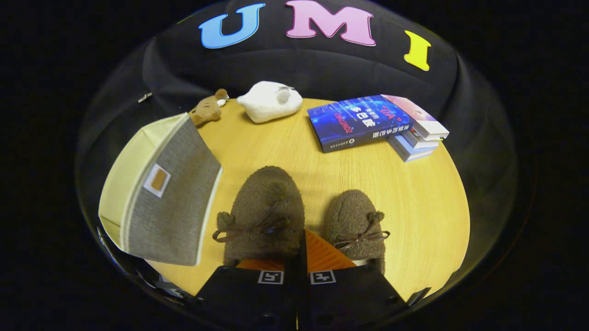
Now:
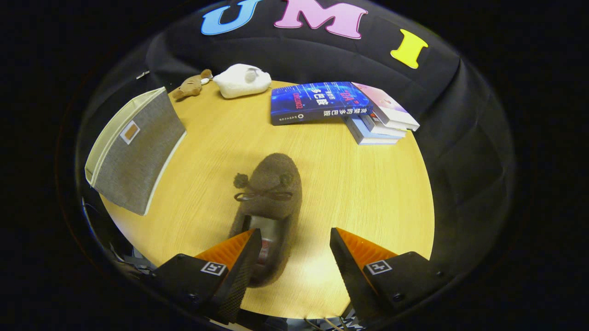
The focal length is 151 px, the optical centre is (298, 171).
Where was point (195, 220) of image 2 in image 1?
hidden
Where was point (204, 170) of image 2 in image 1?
hidden
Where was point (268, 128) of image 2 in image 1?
[319, 157]
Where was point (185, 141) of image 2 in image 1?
[225, 179]
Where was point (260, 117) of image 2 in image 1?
[305, 144]
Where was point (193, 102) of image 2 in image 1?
[216, 128]
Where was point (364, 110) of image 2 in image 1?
[407, 127]
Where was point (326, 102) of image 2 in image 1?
[372, 122]
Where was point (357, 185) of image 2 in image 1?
[414, 205]
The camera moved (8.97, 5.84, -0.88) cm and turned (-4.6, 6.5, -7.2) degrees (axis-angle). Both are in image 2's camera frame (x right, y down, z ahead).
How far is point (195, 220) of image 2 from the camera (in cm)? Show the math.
In image 1: hidden, so can't triangulate
Estimated depth ≈ 21.1 cm
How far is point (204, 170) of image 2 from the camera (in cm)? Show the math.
In image 1: hidden, so can't triangulate
Estimated depth ≈ 27.0 cm
